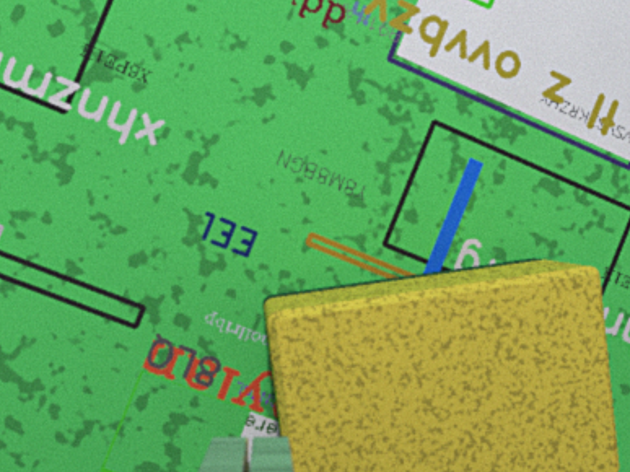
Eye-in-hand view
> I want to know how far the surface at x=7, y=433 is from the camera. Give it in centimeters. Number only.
18.3
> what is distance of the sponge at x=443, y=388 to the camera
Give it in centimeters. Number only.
16.2
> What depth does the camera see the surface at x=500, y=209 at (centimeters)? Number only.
19.9
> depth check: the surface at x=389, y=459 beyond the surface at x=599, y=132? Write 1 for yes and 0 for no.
0
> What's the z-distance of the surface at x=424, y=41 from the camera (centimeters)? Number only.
19.4
